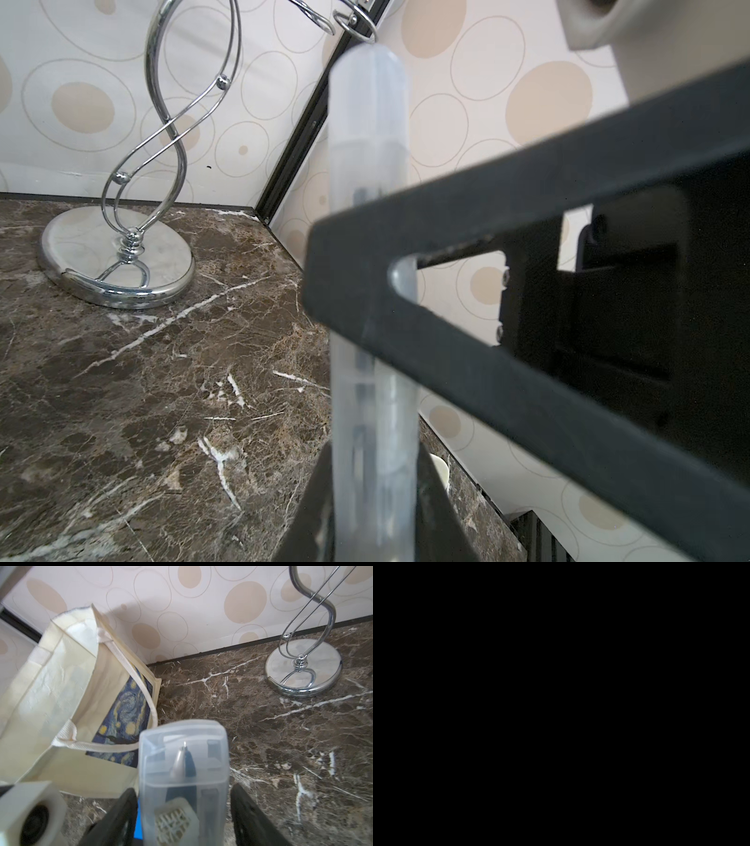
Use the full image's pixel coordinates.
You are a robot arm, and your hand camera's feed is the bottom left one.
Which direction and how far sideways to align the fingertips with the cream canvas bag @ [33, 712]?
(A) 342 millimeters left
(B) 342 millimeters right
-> A
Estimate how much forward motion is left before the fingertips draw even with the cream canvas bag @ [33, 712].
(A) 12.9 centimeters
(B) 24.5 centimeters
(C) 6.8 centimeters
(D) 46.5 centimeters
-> B
